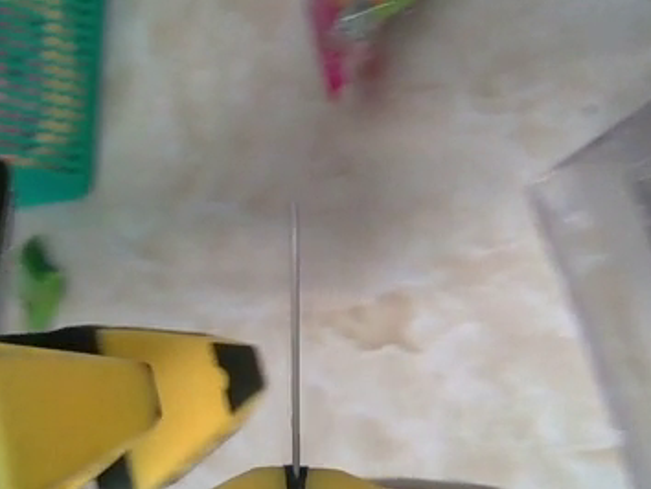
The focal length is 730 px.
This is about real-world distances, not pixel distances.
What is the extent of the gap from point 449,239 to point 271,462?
159 millimetres

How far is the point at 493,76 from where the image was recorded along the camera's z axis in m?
0.29

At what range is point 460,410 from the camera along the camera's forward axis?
0.957 ft

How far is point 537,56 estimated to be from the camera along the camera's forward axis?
10.92 inches

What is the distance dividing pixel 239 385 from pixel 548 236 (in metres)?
0.13

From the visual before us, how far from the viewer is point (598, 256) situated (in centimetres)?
25.4

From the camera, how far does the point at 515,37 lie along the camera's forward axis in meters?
0.28

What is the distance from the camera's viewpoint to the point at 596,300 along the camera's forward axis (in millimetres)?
253

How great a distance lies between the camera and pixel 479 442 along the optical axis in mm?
284

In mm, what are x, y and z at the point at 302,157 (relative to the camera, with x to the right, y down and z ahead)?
(-12, -46, 378)

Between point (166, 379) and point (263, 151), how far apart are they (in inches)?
7.78

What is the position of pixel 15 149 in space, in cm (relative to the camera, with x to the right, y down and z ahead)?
(-22.7, -6.9, 51.8)

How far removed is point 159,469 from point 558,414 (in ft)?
0.46

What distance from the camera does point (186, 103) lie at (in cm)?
47.1

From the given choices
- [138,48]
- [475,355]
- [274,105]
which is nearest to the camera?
[475,355]

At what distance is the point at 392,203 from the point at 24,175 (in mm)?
324

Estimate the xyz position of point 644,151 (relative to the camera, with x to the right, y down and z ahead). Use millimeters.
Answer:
(82, -24, 188)

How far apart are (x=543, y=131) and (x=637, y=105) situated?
36mm

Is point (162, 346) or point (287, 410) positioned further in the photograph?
point (287, 410)

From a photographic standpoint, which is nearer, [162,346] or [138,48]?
[162,346]

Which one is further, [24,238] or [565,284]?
[24,238]

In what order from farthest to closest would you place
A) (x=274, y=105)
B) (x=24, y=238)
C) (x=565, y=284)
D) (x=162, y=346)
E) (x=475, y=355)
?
1. (x=24, y=238)
2. (x=274, y=105)
3. (x=475, y=355)
4. (x=565, y=284)
5. (x=162, y=346)

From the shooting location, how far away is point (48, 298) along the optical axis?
23.98 inches
